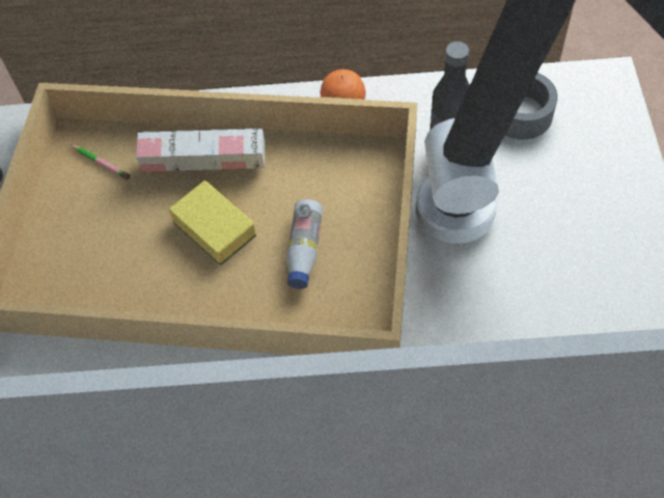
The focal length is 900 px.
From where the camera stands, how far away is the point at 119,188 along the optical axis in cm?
140.0

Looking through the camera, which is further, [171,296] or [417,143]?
[417,143]

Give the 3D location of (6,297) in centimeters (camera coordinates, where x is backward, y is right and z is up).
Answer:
(-130.9, -47.5, -7.0)

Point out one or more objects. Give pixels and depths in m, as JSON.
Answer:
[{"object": "bottle", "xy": [303, 244], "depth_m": 1.282}, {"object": "pencil", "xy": [102, 162], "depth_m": 1.415}, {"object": "box", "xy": [200, 149], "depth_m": 1.355}, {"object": "sponge", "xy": [213, 222], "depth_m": 1.315}]

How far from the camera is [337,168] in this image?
1399 mm

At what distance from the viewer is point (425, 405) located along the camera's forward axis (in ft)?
2.84

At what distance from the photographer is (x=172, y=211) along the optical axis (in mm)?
1329

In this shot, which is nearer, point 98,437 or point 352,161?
point 98,437

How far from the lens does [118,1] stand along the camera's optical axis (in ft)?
5.80

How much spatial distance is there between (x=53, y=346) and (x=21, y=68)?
2.858 ft

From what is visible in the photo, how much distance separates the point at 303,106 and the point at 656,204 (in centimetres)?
55.3

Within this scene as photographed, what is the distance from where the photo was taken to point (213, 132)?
1.37 m

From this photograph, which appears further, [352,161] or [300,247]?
[352,161]

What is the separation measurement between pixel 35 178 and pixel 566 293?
2.716 feet

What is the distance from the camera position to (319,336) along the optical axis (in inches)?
46.53

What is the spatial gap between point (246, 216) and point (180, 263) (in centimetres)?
12.0

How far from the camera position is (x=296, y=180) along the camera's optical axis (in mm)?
1392

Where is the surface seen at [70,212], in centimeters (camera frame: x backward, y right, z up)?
(-138.1, -40.3, 5.7)
